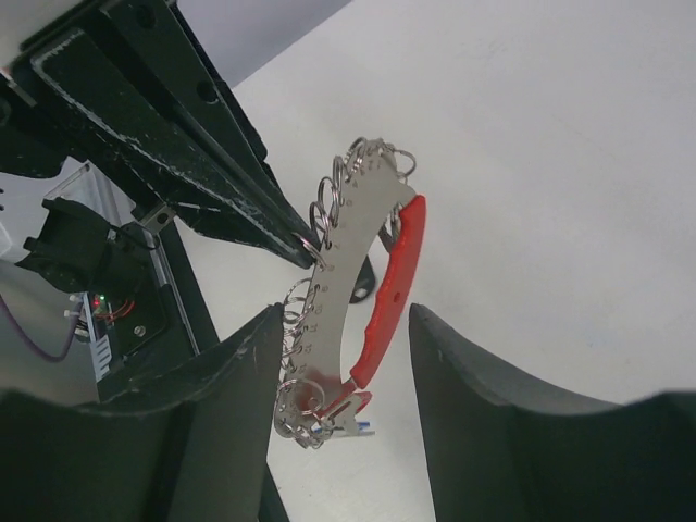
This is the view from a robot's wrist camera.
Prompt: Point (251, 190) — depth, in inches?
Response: roughly 7.1 in

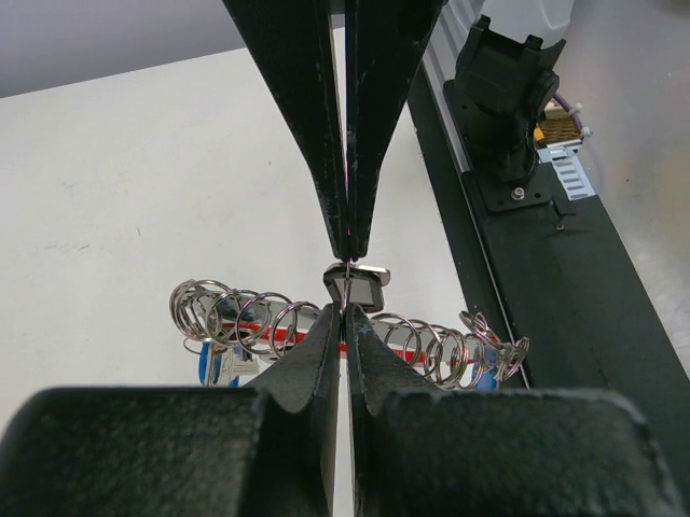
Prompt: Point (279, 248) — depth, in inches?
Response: roughly 18.4 in

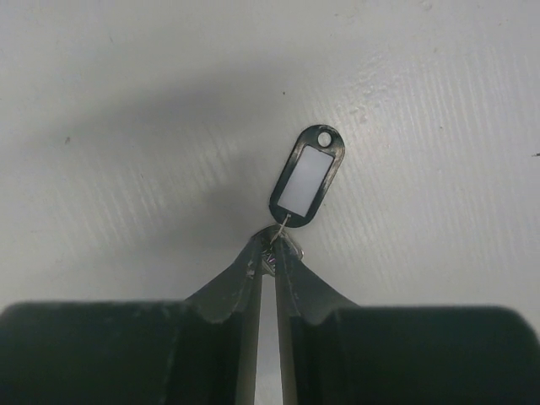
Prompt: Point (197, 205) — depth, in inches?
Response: roughly 5.9 in

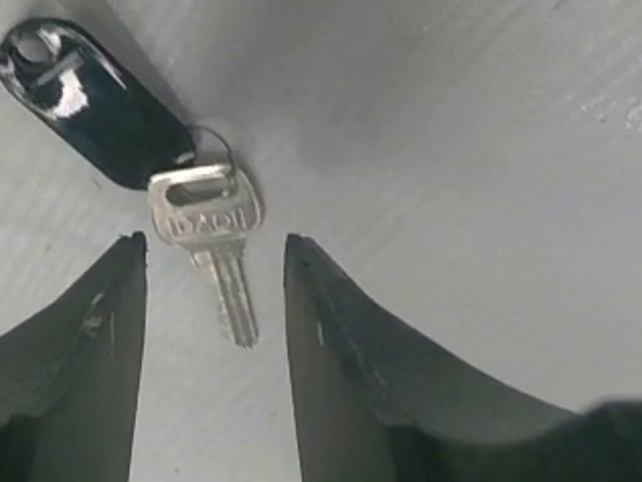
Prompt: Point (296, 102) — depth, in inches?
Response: roughly 6.3 in

